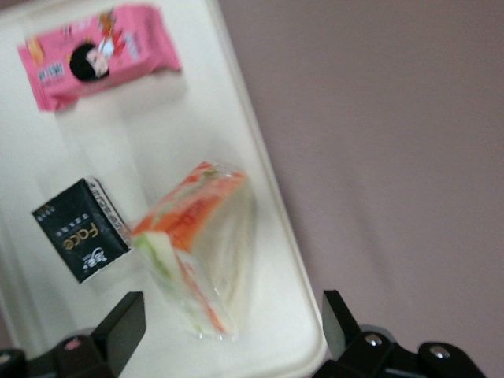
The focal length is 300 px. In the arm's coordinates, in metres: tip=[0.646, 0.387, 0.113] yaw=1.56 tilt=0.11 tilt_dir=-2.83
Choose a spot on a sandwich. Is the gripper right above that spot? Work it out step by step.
Sandwich: pixel (201, 251)
Where the gripper would land: (250, 246)
Offset right in the picture ~ -0.024 m
Offset up in the picture ~ 0.015 m
Picture right, in the arm's axes = (cos(yaw), sin(yaw)) = (cos(1.56), sin(1.56)) = (0.011, 1.000)
Picture up, in the arm's axes = (-sin(yaw), cos(yaw)) = (-1.000, 0.011)
Move = offset right * picture right + offset up * picture up = -0.024 * (0.011, 1.000) + 0.015 * (-1.000, 0.011) = (-0.015, -0.024) m
Goal = tip + move = (0.646, 0.387) + (-0.015, -0.024) = (0.631, 0.363) m
Length of the move = sqrt((-0.015)**2 + (-0.024)**2) = 0.028 m
Lined up (within 0.02 m)? 0.028 >= 0.02, so no
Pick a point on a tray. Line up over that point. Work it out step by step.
Tray: pixel (267, 236)
Where the gripper would land: (250, 246)
Offset right in the picture ~ 0.015 m
Offset up in the picture ~ 0.008 m
Picture right, in the arm's axes = (cos(yaw), sin(yaw)) = (cos(1.56), sin(1.56)) = (0.011, 1.000)
Picture up, in the arm's axes = (-sin(yaw), cos(yaw)) = (-1.000, 0.011)
Move = offset right * picture right + offset up * picture up = 0.015 * (0.011, 1.000) + 0.008 * (-1.000, 0.011) = (-0.008, 0.015) m
Goal = tip + move = (0.646, 0.387) + (-0.008, 0.015) = (0.638, 0.402) m
Length of the move = sqrt((-0.008)**2 + 0.015**2) = 0.017 m
Lined up already (within 0.02 m)? 0.017 < 0.02, so yes
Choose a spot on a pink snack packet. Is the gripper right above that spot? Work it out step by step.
Pink snack packet: pixel (98, 55)
Where the gripper would land: (250, 246)
Offset right in the picture ~ -0.114 m
Offset up in the picture ~ 0.158 m
Picture right, in the arm's axes = (cos(yaw), sin(yaw)) = (cos(1.56), sin(1.56)) = (0.011, 1.000)
Picture up, in the arm's axes = (-sin(yaw), cos(yaw)) = (-1.000, 0.011)
Move = offset right * picture right + offset up * picture up = -0.114 * (0.011, 1.000) + 0.158 * (-1.000, 0.011) = (-0.159, -0.112) m
Goal = tip + move = (0.646, 0.387) + (-0.159, -0.112) = (0.487, 0.275) m
Length of the move = sqrt((-0.159)**2 + (-0.112)**2) = 0.194 m
Lined up (within 0.02 m)? 0.194 >= 0.02, so no
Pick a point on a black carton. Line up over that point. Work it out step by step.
Black carton: pixel (79, 230)
Where the gripper would land: (250, 246)
Offset right in the picture ~ -0.139 m
Offset up in the picture ~ 0.019 m
Picture right, in the arm's axes = (cos(yaw), sin(yaw)) = (cos(1.56), sin(1.56)) = (0.011, 1.000)
Picture up, in the arm's axes = (-sin(yaw), cos(yaw)) = (-1.000, 0.011)
Move = offset right * picture right + offset up * picture up = -0.139 * (0.011, 1.000) + 0.019 * (-1.000, 0.011) = (-0.021, -0.139) m
Goal = tip + move = (0.646, 0.387) + (-0.021, -0.139) = (0.625, 0.248) m
Length of the move = sqrt((-0.021)**2 + (-0.139)**2) = 0.141 m
Lined up already (within 0.02 m)? 0.141 >= 0.02, so no
